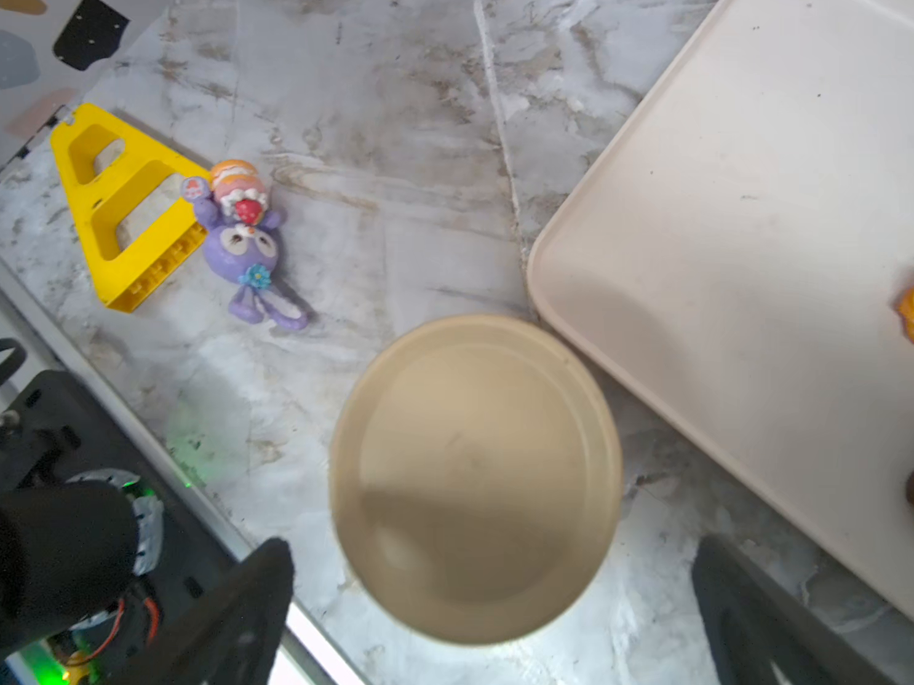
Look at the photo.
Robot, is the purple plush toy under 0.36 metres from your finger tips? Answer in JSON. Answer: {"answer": true}
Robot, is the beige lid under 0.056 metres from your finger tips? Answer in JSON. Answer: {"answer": true}
